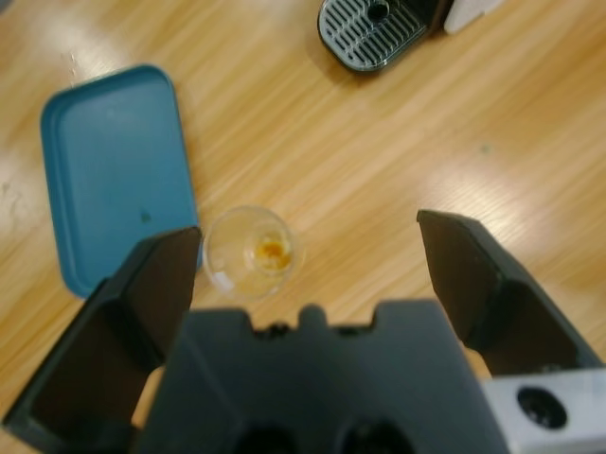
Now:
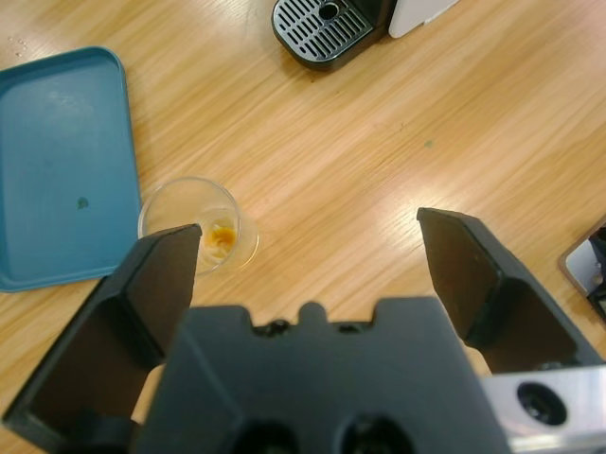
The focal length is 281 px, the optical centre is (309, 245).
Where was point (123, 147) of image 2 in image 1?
[178, 162]
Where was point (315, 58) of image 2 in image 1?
[363, 64]
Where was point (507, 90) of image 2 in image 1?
[574, 87]
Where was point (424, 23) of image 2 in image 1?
[484, 13]
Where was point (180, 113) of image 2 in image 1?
[228, 127]
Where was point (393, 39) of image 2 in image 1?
[448, 34]
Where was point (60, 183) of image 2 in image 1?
[124, 197]
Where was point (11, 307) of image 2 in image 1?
hidden
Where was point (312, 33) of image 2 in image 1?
[361, 38]
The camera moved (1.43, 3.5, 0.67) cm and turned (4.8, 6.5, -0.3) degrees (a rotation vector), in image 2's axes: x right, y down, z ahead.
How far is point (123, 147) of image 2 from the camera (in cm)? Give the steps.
In image 1: (178, 162)
Lens distortion: small
Without the rotation = (178, 162) rotated by (-4.8, -6.5, 0.3) degrees = (141, 182)
Shift in y = 182 - 147 = 35 px
Pixels from centre = 182 - 245 = -63 px
Depth = (focal length * move down - pixels from centre * move ahead) / shift = (281 * 3.5 - (-63) * 0.67) / 35 = (983.5 - (-42.21)) / 35 = 1025.71 / 35 = 29.3 cm
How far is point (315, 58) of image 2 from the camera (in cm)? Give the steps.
In image 1: (363, 64)
Lens distortion: small
Without the rotation = (363, 64) rotated by (-4.8, -6.5, 0.3) degrees = (330, 98)
Shift in y = 98 - 58 = 40 px
Pixels from centre = 98 - 245 = -147 px
Depth = (focal length * move down - pixels from centre * move ahead) / shift = (281 * 3.5 - (-147) * 0.67) / 40 = (983.5 - (-98.49)) / 40 = 1081.99 / 40 = 27.0 cm
